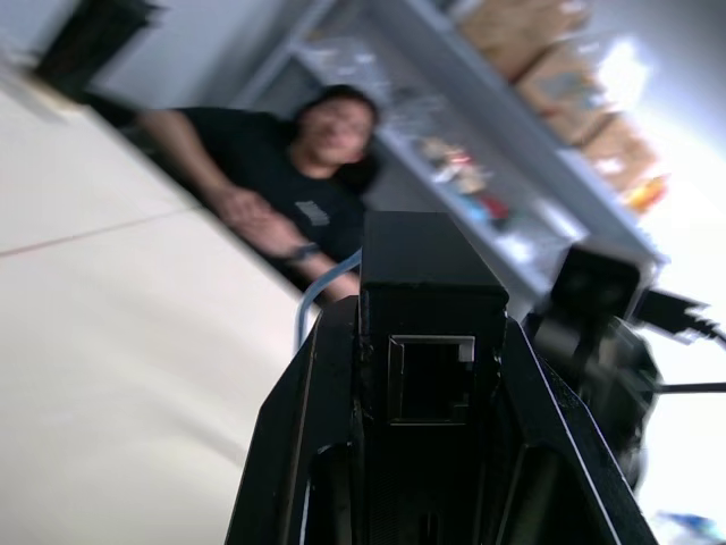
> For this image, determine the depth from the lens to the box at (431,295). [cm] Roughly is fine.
7
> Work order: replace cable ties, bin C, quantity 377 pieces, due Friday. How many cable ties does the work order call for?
The work order calls for 377 pieces.
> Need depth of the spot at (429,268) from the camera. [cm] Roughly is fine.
7
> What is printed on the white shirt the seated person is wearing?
The shirt is black, not white.
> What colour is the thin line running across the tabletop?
Red.
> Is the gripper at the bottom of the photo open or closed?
It looks closed.
